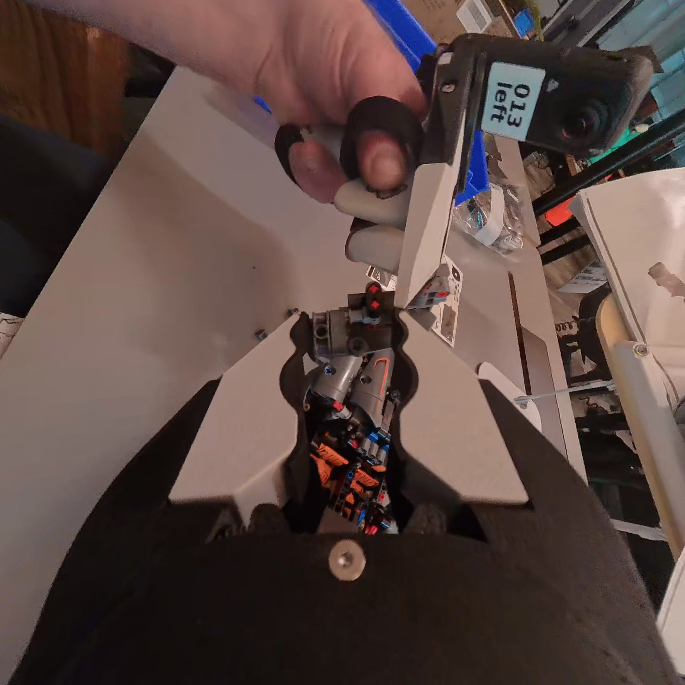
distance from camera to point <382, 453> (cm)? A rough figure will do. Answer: 23 cm
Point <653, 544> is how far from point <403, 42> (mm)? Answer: 1365 mm
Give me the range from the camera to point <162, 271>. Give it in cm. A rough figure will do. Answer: 23 cm
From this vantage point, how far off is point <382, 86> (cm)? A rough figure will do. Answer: 16 cm
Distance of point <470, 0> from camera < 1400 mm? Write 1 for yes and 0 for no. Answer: 1
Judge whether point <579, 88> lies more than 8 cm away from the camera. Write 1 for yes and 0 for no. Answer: 1
